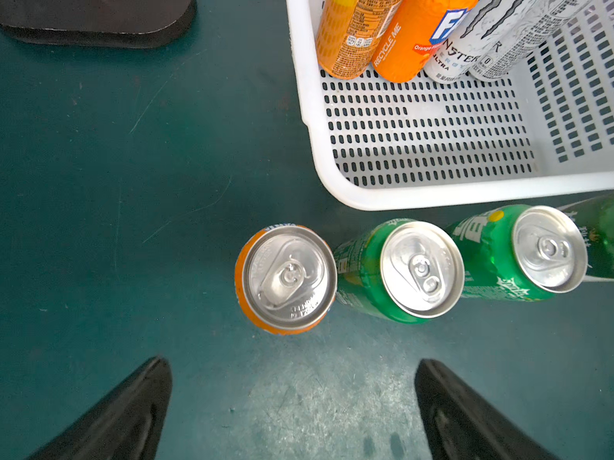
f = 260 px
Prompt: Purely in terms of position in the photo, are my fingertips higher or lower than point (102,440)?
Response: The fingertips are higher in the photo.

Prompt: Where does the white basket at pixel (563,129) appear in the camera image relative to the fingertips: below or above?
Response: In the camera image, the white basket at pixel (563,129) is above the fingertips.

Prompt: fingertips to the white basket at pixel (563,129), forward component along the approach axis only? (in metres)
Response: 0.246 metres more.

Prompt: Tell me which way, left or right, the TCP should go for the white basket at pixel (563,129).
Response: Hmm, right.

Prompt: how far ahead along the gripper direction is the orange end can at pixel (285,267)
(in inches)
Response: It's 2.3 inches.

